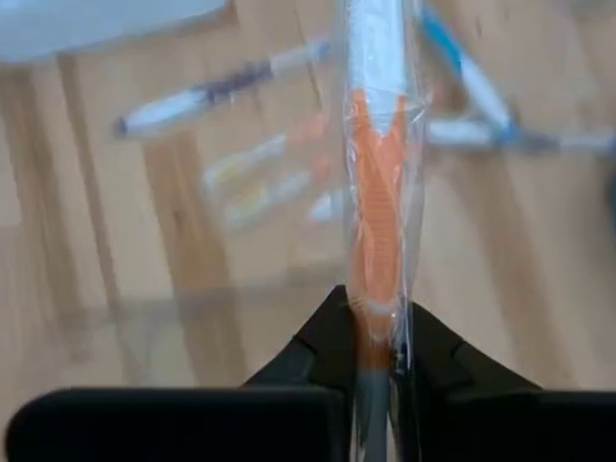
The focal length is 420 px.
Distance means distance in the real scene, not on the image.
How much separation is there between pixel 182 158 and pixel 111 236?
74mm

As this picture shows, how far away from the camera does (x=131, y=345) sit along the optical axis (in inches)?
11.21

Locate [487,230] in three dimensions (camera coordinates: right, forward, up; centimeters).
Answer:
(13.4, 30.4, 0.0)

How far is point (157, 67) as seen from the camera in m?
0.31

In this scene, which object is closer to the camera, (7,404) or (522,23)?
(7,404)

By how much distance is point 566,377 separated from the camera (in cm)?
29.2

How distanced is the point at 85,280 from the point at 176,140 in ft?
0.38

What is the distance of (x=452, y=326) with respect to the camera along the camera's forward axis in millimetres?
294

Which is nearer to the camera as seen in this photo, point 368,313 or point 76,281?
point 368,313

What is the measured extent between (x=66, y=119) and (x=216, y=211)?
0.413 feet

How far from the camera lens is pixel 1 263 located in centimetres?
28.9

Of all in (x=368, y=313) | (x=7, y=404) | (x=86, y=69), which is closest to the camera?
(x=368, y=313)

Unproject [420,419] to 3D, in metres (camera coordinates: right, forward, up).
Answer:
(0.019, 0.068, -0.031)

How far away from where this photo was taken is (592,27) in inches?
12.96

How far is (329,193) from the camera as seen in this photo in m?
0.30

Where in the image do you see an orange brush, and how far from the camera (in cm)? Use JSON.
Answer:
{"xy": [375, 244], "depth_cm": 9.2}

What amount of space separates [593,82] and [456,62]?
0.12 metres

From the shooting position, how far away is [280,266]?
29.5cm
